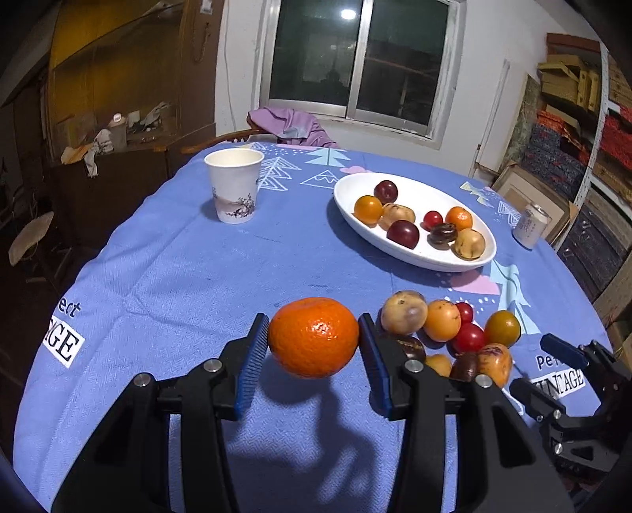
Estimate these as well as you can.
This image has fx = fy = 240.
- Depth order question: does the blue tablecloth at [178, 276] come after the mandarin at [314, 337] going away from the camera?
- Yes
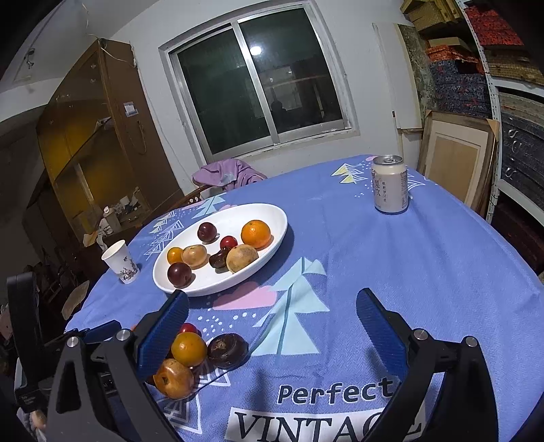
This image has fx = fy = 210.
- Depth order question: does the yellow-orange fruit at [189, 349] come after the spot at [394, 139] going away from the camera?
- No
